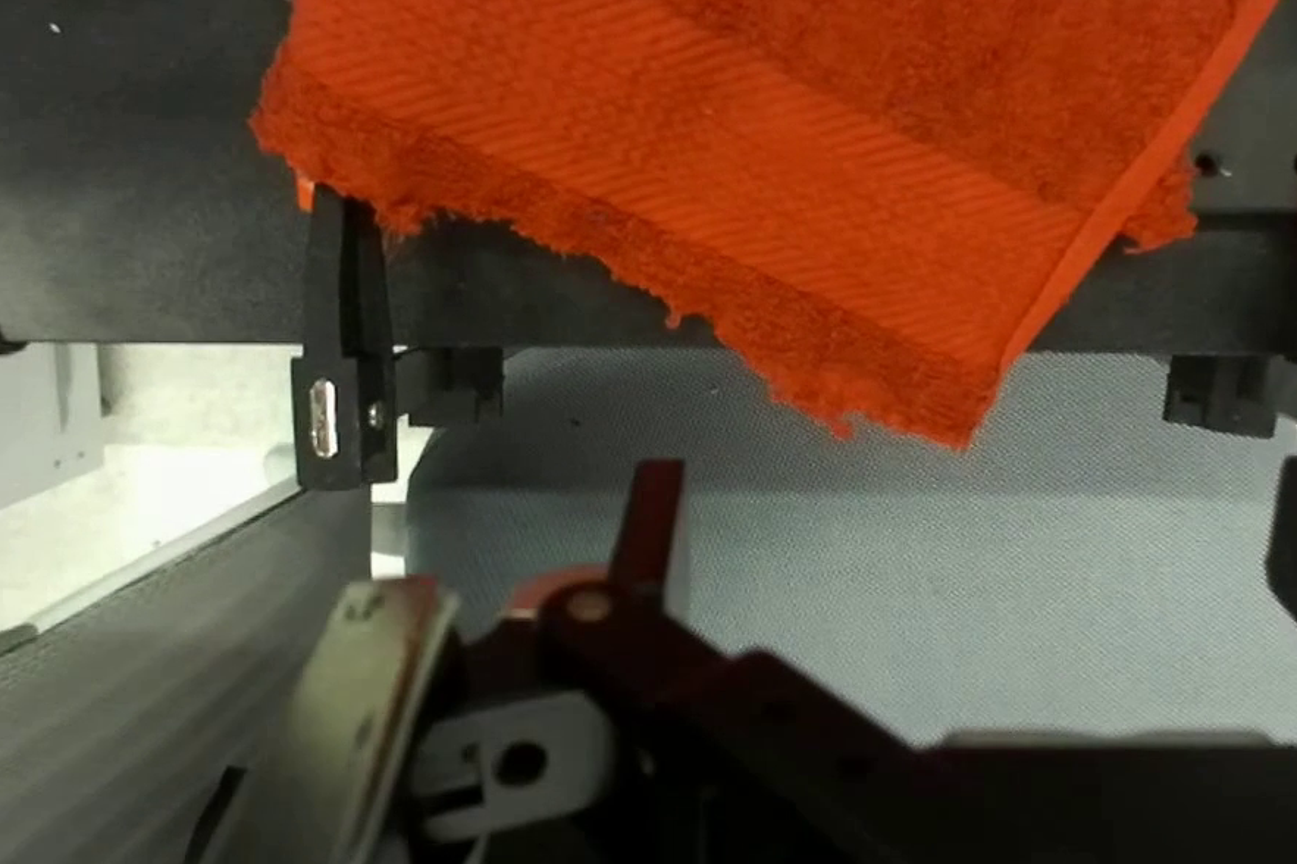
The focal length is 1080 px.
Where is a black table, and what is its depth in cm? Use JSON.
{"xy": [91, 149], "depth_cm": 30.5}
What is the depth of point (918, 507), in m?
0.553
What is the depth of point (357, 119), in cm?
25.8
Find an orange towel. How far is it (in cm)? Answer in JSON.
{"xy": [766, 47], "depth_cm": 26.7}
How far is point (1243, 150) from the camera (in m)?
0.282
